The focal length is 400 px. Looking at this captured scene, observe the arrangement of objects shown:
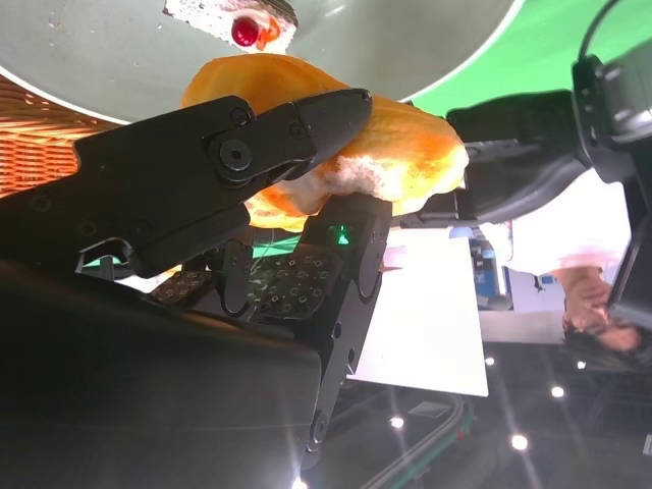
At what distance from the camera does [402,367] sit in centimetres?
234.0

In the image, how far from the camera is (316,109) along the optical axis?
0.308ft

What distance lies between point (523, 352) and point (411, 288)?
239.6cm

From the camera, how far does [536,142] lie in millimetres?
223

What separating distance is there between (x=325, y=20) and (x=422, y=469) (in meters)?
3.624

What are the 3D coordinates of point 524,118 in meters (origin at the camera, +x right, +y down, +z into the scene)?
(0.110, -0.072, 0.225)

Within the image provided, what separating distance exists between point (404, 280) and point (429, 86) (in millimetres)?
2065

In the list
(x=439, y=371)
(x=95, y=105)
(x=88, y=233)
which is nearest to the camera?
(x=88, y=233)

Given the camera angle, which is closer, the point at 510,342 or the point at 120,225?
the point at 120,225

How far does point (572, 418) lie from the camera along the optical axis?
10.466 ft

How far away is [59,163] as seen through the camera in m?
0.367

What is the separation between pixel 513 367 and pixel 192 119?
446.2 cm

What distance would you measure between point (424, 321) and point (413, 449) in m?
1.740

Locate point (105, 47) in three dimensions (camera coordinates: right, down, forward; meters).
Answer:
(-0.113, -0.098, 0.196)

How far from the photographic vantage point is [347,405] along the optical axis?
15.209 feet

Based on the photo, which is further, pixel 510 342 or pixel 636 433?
pixel 510 342

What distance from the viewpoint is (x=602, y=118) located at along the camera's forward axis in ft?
0.678

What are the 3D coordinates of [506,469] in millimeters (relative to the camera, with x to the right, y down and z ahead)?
(1313, 1695, 2939)

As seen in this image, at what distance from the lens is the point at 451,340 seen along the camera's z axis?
6.856 feet

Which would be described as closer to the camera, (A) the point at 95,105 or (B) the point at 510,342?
(A) the point at 95,105

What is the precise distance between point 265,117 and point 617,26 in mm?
388

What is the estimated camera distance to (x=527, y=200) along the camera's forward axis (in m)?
0.243

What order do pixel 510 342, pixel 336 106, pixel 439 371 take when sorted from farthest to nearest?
pixel 510 342, pixel 439 371, pixel 336 106
